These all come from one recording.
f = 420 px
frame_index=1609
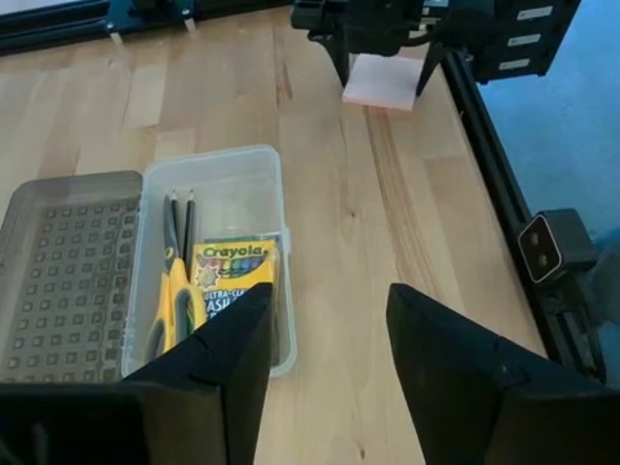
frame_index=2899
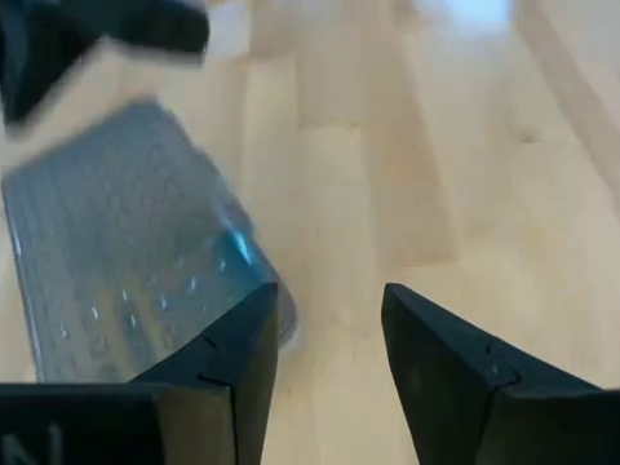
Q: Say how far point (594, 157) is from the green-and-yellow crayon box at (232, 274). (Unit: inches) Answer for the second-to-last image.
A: 57.3 inches.
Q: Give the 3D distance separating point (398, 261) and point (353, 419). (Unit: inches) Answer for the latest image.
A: 3.9 inches.
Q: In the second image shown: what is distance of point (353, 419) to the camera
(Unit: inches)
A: 8.7 inches.
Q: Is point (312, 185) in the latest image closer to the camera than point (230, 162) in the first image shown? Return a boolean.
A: True
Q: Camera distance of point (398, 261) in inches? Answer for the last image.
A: 10.5 inches.
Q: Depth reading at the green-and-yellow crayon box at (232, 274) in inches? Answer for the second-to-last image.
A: 13.1 inches.
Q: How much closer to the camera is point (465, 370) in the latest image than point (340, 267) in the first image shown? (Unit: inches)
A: 12.1 inches.
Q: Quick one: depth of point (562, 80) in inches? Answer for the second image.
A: 12.9 inches.
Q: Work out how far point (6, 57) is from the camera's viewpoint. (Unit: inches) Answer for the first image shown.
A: 23.5 inches.
